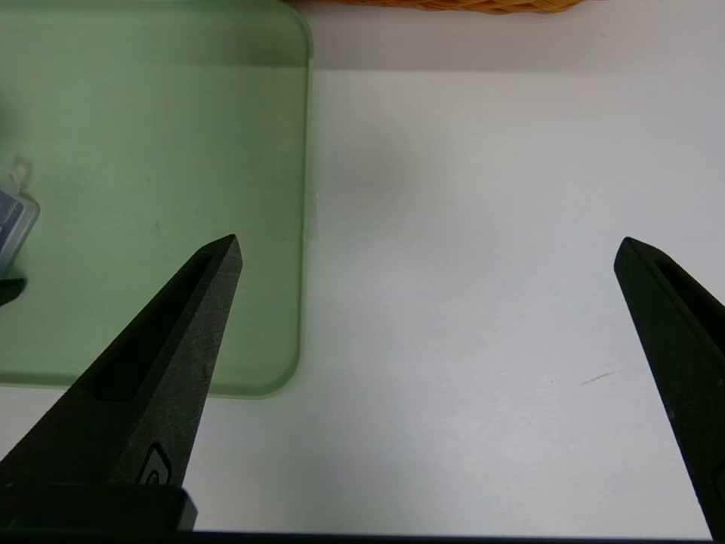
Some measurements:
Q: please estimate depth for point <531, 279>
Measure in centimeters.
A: 32.6 cm
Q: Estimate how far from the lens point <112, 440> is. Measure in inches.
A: 2.6 in
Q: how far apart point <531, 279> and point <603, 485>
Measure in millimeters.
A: 148 mm
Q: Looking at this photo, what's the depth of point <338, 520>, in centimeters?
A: 33.9 cm
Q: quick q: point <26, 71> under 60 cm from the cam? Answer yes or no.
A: yes
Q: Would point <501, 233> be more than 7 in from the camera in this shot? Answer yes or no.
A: yes
